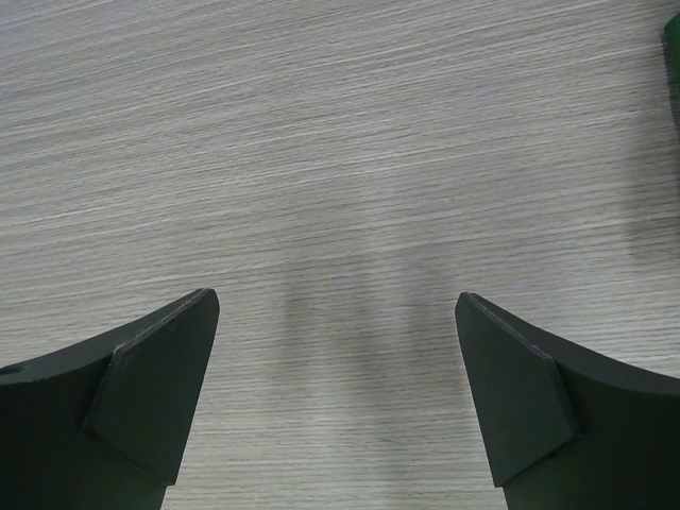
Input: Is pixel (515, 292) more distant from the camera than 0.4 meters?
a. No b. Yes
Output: a. No
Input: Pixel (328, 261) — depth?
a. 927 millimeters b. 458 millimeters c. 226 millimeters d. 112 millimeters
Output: c. 226 millimeters
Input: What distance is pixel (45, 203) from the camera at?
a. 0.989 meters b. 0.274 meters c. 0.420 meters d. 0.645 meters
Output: b. 0.274 meters
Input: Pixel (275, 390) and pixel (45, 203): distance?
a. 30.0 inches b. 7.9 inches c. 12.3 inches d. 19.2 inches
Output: b. 7.9 inches
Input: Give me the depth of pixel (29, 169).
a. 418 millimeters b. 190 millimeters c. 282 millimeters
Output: c. 282 millimeters
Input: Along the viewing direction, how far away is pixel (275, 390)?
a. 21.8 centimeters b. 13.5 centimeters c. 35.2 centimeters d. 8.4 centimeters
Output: a. 21.8 centimeters
